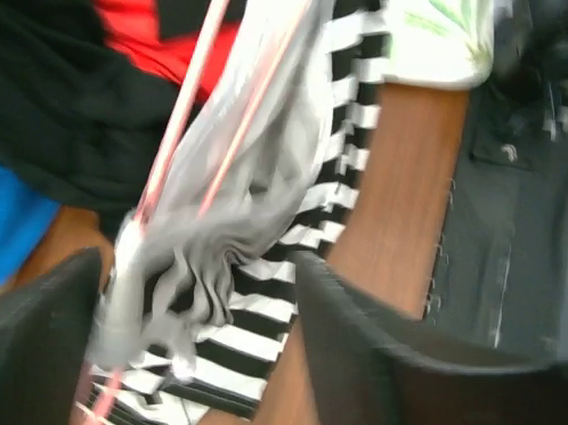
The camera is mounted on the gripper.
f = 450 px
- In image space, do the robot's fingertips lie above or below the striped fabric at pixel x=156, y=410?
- above
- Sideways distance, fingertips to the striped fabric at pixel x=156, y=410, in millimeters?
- left 48 mm
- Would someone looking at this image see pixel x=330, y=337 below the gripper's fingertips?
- yes
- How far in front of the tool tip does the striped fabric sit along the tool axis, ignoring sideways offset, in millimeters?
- 33 mm
